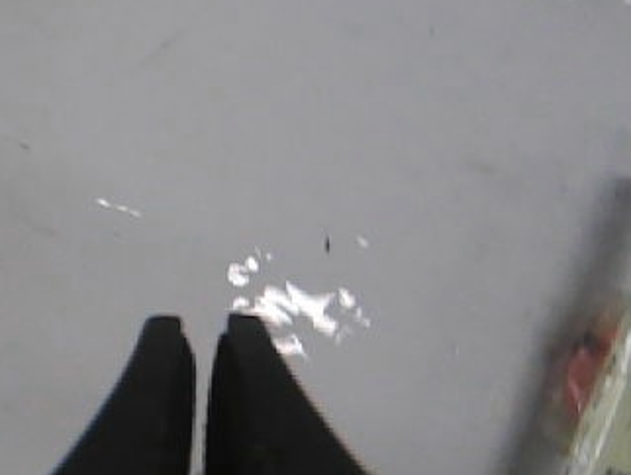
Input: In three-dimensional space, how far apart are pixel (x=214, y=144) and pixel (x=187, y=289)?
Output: About 0.035 metres.
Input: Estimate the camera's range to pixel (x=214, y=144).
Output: About 0.231 metres.
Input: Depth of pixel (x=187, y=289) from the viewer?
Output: About 0.233 metres.
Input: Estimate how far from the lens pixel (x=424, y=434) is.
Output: About 0.257 metres.
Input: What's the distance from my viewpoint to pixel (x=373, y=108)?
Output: About 0.243 metres.
